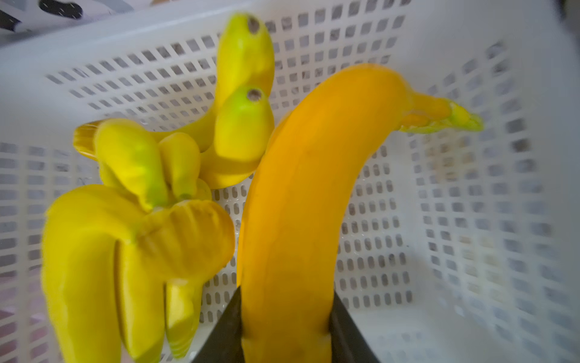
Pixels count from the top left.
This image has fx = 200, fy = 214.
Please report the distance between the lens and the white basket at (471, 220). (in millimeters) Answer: 136 mm from the camera.
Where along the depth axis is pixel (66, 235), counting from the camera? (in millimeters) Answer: It's about 100 mm away.
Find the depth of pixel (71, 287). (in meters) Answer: Around 0.100 m.
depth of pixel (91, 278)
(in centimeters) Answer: About 11.1 cm.
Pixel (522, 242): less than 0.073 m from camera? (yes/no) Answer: no
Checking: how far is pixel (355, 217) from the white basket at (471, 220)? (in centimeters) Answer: About 8.0 cm, straight-line.
